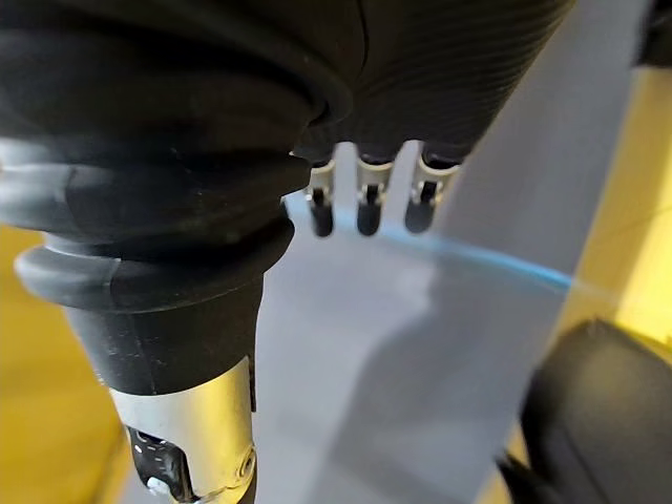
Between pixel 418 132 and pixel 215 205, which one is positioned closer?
pixel 215 205

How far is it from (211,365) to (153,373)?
0.011m

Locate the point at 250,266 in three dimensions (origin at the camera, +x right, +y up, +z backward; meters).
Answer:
(-0.015, 0.000, -0.062)

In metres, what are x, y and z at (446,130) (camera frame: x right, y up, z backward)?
(0.030, 0.034, -0.078)

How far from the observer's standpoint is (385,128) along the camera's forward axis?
0.264 ft

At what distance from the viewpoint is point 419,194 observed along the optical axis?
15.3cm

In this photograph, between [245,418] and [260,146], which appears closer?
[260,146]

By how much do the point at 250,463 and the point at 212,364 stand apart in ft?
0.147

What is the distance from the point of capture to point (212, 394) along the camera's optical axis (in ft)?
0.241

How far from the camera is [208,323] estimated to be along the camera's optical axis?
2.53 inches

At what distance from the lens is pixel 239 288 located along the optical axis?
63 mm

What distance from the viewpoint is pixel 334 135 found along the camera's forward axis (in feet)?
0.288

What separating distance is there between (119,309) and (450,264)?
796 millimetres

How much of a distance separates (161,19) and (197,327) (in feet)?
0.163

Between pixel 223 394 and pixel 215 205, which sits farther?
pixel 223 394

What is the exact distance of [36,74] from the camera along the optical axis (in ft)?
0.122

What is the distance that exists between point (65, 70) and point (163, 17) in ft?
0.045

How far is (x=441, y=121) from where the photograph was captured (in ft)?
0.244

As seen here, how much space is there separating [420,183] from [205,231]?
11.3cm

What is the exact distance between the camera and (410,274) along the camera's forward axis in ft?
2.632

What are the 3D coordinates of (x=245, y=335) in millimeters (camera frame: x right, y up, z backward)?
(-19, -16, -74)
